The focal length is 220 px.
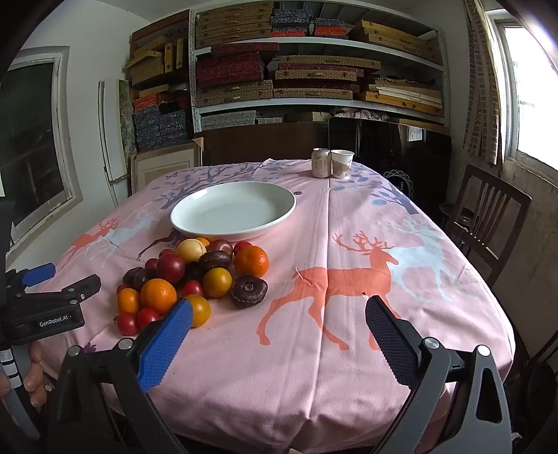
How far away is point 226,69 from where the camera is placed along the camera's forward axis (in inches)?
39.94

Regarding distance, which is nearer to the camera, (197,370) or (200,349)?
(197,370)

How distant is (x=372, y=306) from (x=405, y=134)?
1.494 metres

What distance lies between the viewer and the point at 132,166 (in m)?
1.346

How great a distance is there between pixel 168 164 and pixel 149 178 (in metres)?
0.200

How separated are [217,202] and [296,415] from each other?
18.25 inches

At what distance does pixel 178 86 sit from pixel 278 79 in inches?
40.90

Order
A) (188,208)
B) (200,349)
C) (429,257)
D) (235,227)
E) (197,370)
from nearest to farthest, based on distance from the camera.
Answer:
(197,370), (200,349), (429,257), (235,227), (188,208)

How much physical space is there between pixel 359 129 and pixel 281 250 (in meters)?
1.198

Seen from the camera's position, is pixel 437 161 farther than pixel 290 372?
Yes

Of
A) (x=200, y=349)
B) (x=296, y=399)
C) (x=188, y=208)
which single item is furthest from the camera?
(x=188, y=208)

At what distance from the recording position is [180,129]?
136.6 cm

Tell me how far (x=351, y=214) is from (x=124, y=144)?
1784 millimetres

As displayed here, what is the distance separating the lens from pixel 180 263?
0.809 feet

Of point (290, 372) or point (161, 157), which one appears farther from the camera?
point (161, 157)

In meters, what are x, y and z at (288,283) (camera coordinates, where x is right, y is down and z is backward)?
(0.010, 0.057, -0.272)

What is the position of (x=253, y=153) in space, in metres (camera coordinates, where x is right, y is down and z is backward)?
(-0.182, -0.573, -1.371)

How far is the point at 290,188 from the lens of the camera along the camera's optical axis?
581 millimetres

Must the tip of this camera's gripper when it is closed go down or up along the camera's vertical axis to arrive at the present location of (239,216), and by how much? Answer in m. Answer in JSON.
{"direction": "up", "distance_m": 0.082}

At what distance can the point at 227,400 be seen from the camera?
13.4 centimetres

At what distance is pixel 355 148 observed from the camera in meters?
1.230

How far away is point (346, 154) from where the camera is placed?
592mm

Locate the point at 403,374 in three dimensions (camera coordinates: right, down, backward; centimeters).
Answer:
(5.0, 5.5, -6.3)

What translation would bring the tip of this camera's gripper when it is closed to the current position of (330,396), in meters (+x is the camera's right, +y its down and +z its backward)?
(0.040, 0.093, -0.008)

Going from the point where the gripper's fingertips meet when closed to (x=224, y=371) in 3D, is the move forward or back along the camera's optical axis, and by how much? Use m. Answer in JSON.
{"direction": "forward", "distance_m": 0.031}

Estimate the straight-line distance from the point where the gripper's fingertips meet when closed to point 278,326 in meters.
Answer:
0.098

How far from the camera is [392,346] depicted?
0.078m
